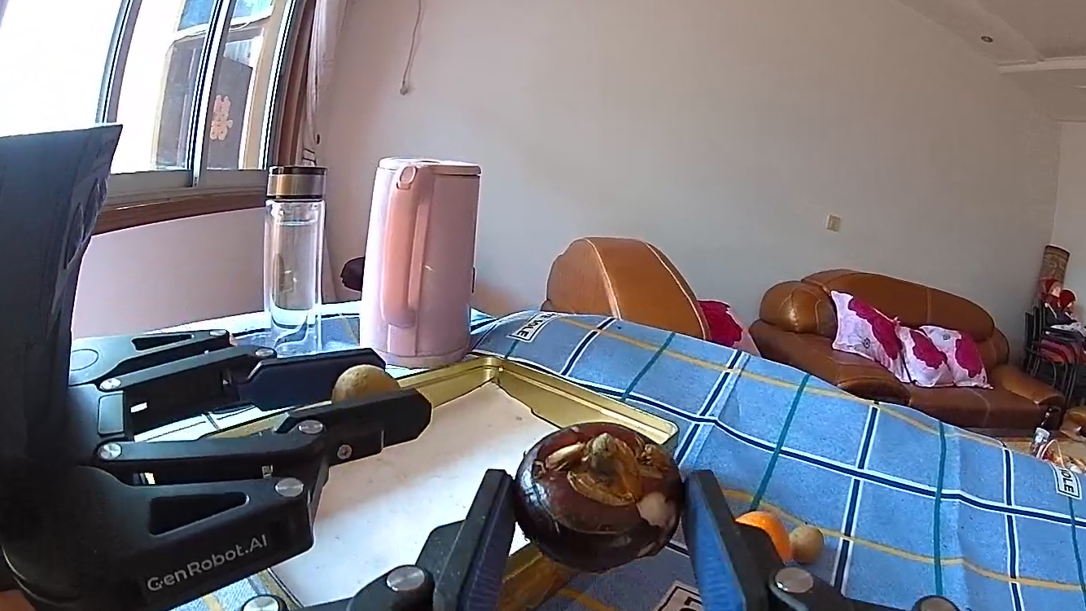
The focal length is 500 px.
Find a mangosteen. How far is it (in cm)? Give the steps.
Position in the image: (598, 511)
Edge pixels: (513, 497), (680, 497)
Size in the image = 680 - 513 = 167 px
True size ≈ 3.8 cm
Distance from the camera = focal length * true size / size in the image = 500 * 3.8 / 167 = 11.4 cm
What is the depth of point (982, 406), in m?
2.066
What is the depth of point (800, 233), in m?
2.696
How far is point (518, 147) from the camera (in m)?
2.403
